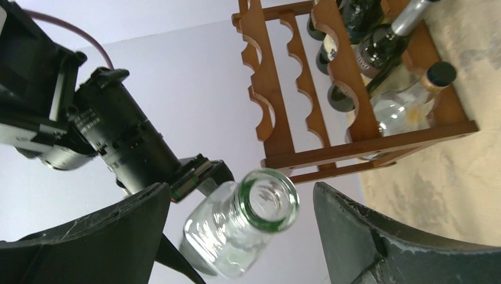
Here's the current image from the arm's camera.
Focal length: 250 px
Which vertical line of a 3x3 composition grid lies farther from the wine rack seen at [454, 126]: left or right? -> left
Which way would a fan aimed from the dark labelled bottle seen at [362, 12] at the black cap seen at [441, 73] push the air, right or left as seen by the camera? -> right
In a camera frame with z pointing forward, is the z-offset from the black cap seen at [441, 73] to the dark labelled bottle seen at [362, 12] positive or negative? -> positive
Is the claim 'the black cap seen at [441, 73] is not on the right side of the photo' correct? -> no
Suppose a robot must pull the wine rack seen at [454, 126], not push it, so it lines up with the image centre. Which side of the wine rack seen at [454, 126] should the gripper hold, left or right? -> left
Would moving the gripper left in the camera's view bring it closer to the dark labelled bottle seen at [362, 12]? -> no
